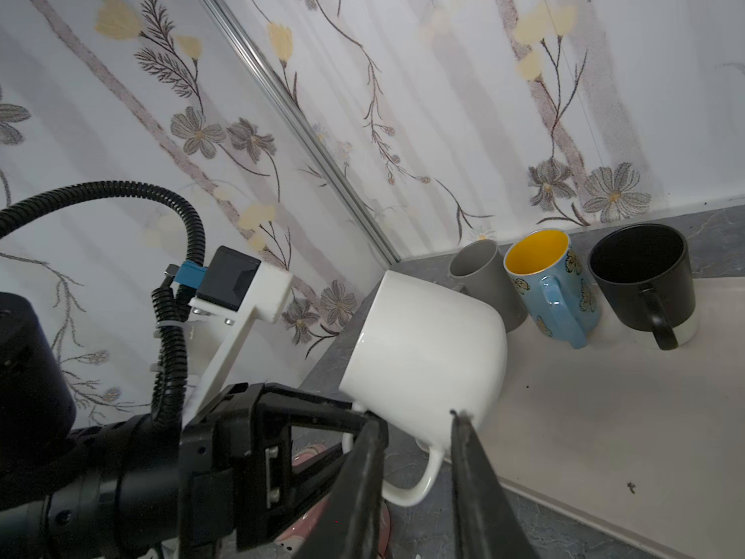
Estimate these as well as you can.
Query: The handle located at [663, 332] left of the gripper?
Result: no
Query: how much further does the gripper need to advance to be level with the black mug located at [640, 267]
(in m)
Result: 0.268 m more.
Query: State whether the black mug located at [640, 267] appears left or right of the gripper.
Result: Looks like right.
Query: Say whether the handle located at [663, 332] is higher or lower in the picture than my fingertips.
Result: In the picture, the handle located at [663, 332] appears higher than the fingertips.
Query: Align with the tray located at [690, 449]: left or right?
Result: That's right.
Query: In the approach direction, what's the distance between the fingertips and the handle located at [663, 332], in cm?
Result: 17.1 cm ahead.
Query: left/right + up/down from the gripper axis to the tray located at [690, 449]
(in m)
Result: The alignment correction needed for the tray located at [690, 449] in the end effector's frame is 0.235 m to the right and 0.185 m down.
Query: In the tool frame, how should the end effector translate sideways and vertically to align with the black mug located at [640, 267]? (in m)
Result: Move 0.258 m to the right and 0.105 m down.
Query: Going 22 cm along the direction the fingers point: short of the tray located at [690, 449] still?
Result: no
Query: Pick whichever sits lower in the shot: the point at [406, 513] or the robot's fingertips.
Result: The point at [406, 513] is lower in the shot.
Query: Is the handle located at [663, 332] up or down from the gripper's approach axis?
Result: In the tool frame, pointing straight at the handle located at [663, 332] requires the gripper to move down.
